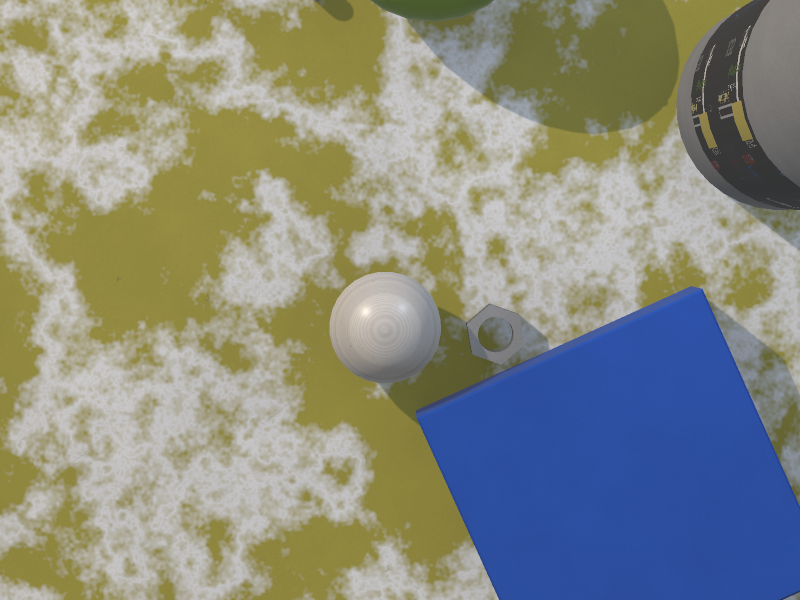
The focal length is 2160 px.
**Give the depth of the nut seen at column 514, row 340 relative to the camera. (Unit: centimeters)**
The camera is 78.0 cm from the nut seen at column 514, row 340.

**Give me the depth of the ball seen at column 385, row 327. (Unit: centimeters)**
Around 75.0 cm.

**Say the depth of point column 371, row 440. (Unit: centimeters)**
Point column 371, row 440 sits about 79.1 cm away.

**Please tell me the depth of point column 671, row 367 as seen from the camera. (Unit: centimeters)**
About 76.0 cm from the camera.

**What distance is point column 292, row 325 from the camera at in centimeters?**
Somewhere near 79.0 cm.

**Guess how far point column 689, row 90 is from the lens. (Unit: centimeters)**
Point column 689, row 90 sits about 75.3 cm away.

**How far away does point column 585, row 403 sit from the point where this was shot in centimeters?**
The depth is 76.0 cm.

